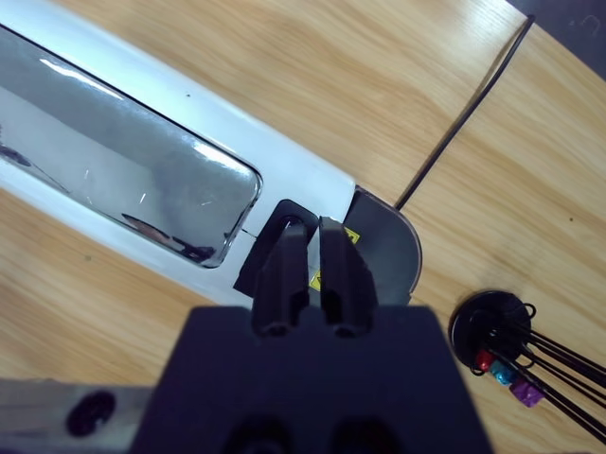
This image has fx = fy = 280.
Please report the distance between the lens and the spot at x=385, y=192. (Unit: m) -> about 0.347 meters
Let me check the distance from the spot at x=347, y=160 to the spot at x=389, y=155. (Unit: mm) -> about 51 millimeters
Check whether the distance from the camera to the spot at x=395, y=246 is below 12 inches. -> yep
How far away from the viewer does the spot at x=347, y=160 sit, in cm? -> about 34.0 centimeters
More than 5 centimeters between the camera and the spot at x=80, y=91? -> yep
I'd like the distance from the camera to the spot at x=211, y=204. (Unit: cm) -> about 12.1 centimeters
